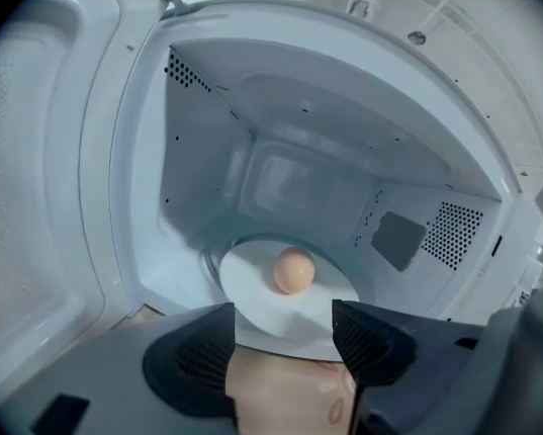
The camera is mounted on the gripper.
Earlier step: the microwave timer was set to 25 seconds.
(1) Measure the white plate at (260, 313) to the spot at pixel (335, 229), straight line. Answer in metres.
Solution: About 0.268 m apart.
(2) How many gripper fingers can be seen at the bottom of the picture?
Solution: Two fingers
(3) If I'm looking through this camera, how far away is the spot at pixel (347, 233) (metres)?
Solution: Depth: 0.327 m.
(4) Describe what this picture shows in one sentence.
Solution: A gripper is in front of an open white microwave with an egg sitting on a white plate inside.
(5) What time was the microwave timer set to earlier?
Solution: The microwave timer was set to 25 seconds.
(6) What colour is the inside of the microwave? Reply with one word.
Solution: White
(7) Please tell me the depth of the white plate at (260, 313) as seen from the camera. Answer in metres.
Solution: The depth is 0.124 m.
(8) For this image, determine the depth of the spot at pixel (383, 139). Answer in metres.
Solution: Roughly 0.140 m from the viewpoint.
